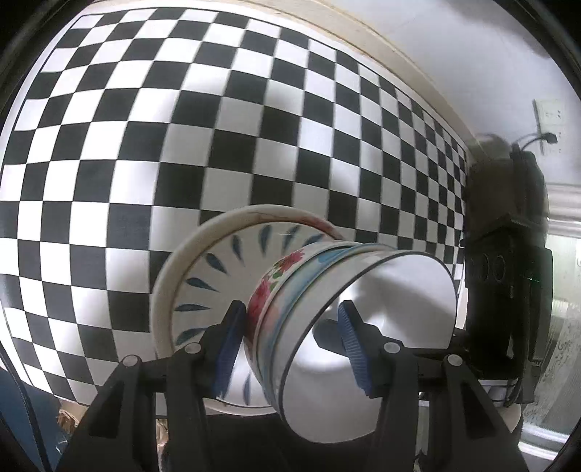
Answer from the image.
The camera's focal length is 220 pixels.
Prompt: Figure out whether the black-and-white checkered tablecloth at column 181, row 127 or the point at column 435, row 250 is nearer the camera. Reply in plain English.
Response: That's the black-and-white checkered tablecloth at column 181, row 127.

Prompt: i need the depth for the point at column 372, row 130
Reply in plain English.
Response: Depth: 249 millimeters.

Prompt: How much further away from here is the point at column 463, row 190 than the point at column 253, row 193? Reply in plain English.
Response: Estimated 209 millimeters.

Prompt: How much distance separates the camera from the point at column 430, row 84? Reply in plain English.
Response: The camera is 288 millimeters from the point at column 430, row 84.

Prompt: Estimate the distance from the camera to the point at column 368, row 62. Reply in plain English.
Response: Close to 244 millimeters.

Prompt: Find the depth of the point at column 192, row 187. Reply in plain English.
Response: That's 170 millimeters.

